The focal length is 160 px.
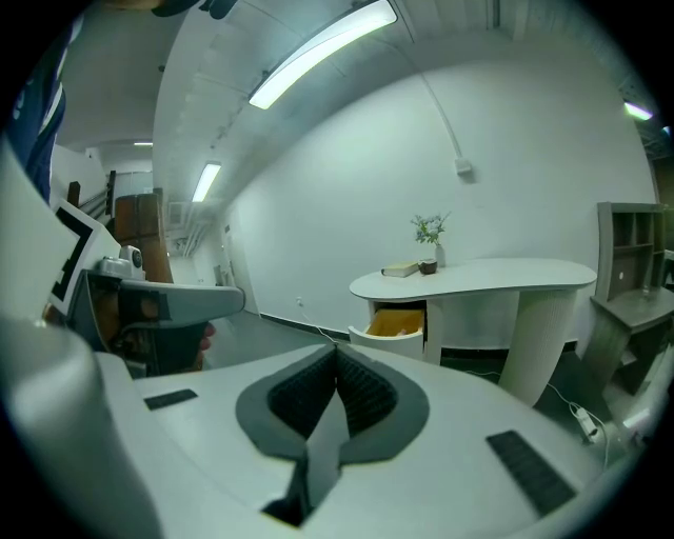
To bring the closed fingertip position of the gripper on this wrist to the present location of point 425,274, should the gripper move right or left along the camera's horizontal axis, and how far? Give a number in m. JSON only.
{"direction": "right", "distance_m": 0.462}

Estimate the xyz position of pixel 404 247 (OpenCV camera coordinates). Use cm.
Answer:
(48.1, -13.4, 106.4)

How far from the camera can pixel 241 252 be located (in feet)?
8.339

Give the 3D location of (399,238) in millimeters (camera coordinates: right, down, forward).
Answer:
(447, -202, 1073)

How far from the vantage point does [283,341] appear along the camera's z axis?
1.736m

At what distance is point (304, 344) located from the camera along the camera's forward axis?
63.94 inches

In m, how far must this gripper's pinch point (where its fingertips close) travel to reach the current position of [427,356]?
0.822

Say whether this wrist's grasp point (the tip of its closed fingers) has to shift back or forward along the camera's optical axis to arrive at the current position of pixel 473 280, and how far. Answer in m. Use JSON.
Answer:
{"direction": "forward", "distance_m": 0.411}

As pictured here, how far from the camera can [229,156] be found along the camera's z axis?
1789mm

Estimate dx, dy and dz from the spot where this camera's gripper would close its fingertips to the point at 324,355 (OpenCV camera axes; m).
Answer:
(-0.001, 0.004, -0.011)

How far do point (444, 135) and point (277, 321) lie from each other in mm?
2787

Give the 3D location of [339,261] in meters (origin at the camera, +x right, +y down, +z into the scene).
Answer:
(0.027, -0.047, 1.407)

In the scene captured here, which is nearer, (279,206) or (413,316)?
(413,316)

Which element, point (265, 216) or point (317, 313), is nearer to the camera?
point (317, 313)

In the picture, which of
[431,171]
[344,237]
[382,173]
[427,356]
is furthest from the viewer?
[344,237]

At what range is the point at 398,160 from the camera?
3.116ft

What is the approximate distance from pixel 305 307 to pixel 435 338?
4.681ft

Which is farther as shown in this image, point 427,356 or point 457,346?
point 457,346

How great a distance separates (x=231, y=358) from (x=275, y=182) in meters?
2.107

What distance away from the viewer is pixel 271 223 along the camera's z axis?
1885 mm

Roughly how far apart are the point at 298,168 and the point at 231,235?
2113mm

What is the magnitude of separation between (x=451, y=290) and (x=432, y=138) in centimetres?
100.3

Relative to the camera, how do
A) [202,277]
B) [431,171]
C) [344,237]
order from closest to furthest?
[431,171] → [344,237] → [202,277]

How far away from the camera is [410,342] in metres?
0.404

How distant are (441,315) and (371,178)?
1.023m

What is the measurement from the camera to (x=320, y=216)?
1.427 meters

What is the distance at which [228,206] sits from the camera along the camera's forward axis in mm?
2630
